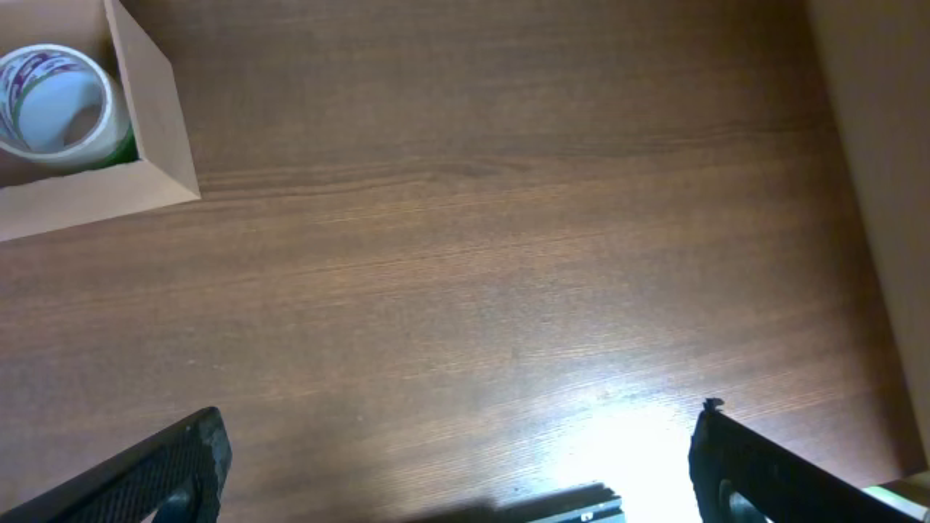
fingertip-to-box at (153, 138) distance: 369 millimetres
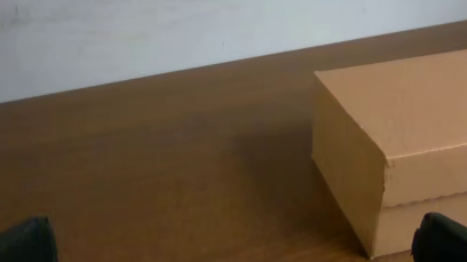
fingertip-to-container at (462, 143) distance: 206 millimetres
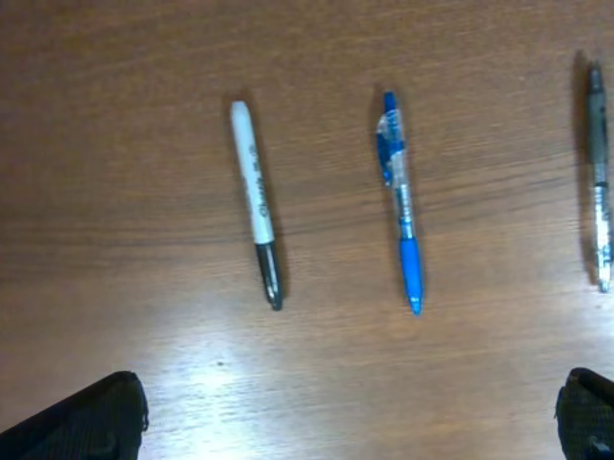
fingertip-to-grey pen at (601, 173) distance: 230 millimetres
